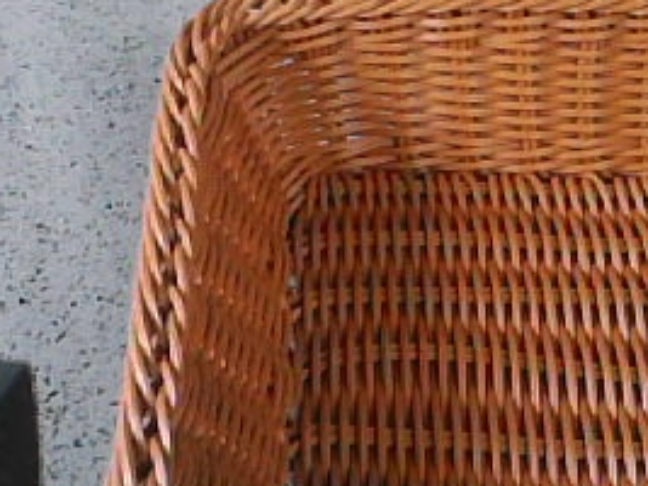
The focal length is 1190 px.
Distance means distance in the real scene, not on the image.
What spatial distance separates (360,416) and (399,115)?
0.102 m

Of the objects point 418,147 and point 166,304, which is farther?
point 418,147

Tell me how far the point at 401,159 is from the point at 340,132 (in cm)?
2.3

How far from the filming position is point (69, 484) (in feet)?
1.129

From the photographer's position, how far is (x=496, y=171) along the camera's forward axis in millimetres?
397

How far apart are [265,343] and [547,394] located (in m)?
0.082

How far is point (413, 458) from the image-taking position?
33.8 cm

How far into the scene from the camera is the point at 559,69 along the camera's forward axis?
0.378 metres

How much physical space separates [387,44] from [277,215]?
0.211ft

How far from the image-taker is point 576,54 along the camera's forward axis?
14.80 inches

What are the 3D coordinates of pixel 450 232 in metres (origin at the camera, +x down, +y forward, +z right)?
(-0.003, 0.382, 0.041)

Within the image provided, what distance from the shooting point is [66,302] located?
38.1cm

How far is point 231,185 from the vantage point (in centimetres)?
35.7

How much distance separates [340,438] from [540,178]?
0.116m

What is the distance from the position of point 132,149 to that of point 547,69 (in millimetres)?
147

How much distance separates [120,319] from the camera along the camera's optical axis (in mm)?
377

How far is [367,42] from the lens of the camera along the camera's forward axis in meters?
0.375

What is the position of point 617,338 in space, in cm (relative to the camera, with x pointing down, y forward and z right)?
(2.8, 35.7, 8.8)

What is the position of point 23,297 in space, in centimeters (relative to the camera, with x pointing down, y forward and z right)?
(1.7, 38.3, -9.4)
